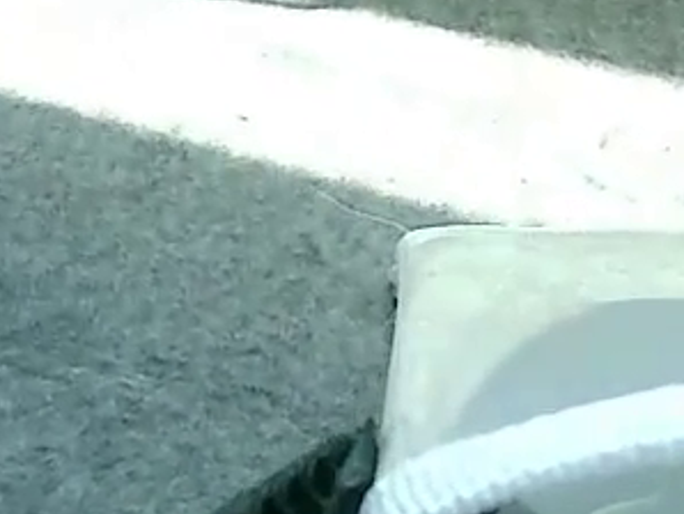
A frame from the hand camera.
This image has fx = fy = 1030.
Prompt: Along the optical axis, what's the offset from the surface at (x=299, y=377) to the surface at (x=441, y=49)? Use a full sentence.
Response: Relative to the surface at (x=299, y=377), the surface at (x=441, y=49) is further back by 5.7 cm.

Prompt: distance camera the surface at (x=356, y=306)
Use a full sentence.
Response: The distance between the camera and the surface at (x=356, y=306) comes out to 29.6 cm.

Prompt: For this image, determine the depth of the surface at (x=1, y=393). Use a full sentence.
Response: The surface at (x=1, y=393) appears at a camera distance of 28.3 cm.

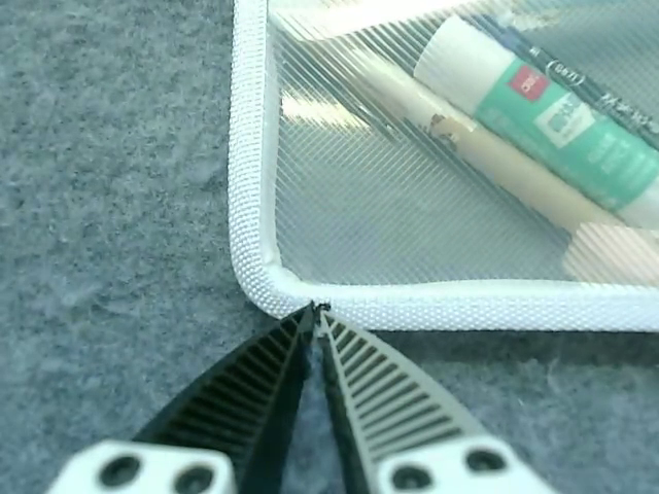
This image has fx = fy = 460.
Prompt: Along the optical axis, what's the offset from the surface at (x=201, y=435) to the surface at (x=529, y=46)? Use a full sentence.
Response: Relative to the surface at (x=201, y=435), the surface at (x=529, y=46) is further back by 9.0 cm.

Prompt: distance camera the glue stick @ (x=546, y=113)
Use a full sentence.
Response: The distance between the camera and the glue stick @ (x=546, y=113) comes out to 16.7 cm.

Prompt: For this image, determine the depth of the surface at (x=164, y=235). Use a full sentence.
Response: The surface at (x=164, y=235) appears at a camera distance of 16.6 cm.

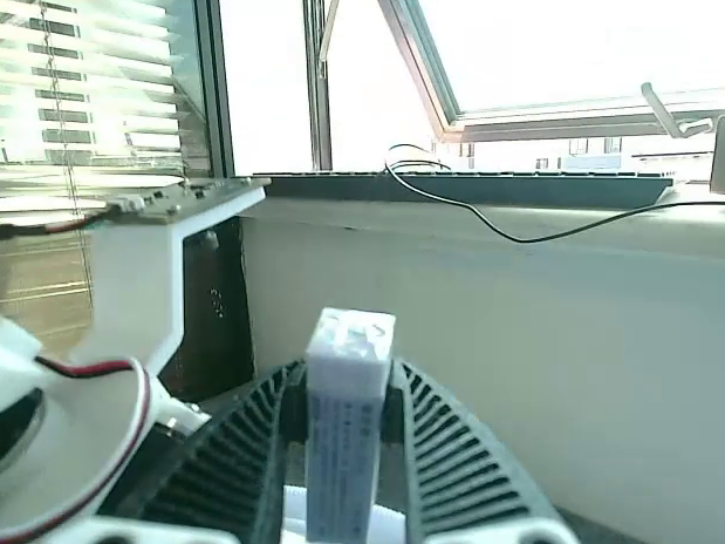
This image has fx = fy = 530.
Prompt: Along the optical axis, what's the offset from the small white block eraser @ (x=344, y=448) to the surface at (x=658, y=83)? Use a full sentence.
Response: Relative to the small white block eraser @ (x=344, y=448), the surface at (x=658, y=83) is further back by 55.2 cm.

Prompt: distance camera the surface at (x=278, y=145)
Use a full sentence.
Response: The distance between the camera and the surface at (x=278, y=145) comes out to 66.4 cm.

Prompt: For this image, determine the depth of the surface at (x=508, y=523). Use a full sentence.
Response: The surface at (x=508, y=523) appears at a camera distance of 7.8 cm.

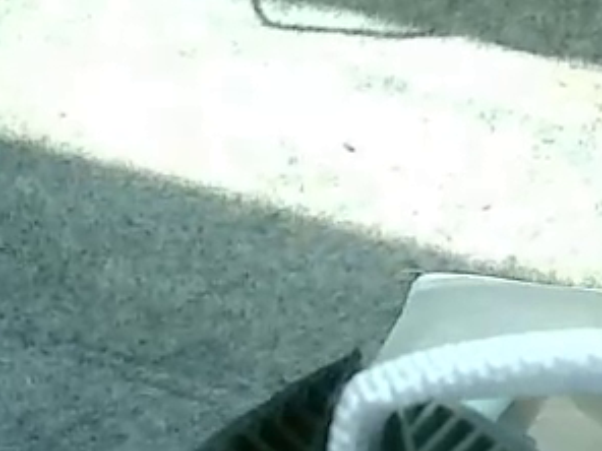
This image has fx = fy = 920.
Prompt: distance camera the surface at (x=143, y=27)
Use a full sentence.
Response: The distance between the camera and the surface at (x=143, y=27) comes out to 32.9 cm.

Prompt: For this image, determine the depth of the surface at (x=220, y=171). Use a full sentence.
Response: The surface at (x=220, y=171) appears at a camera distance of 31.0 cm.

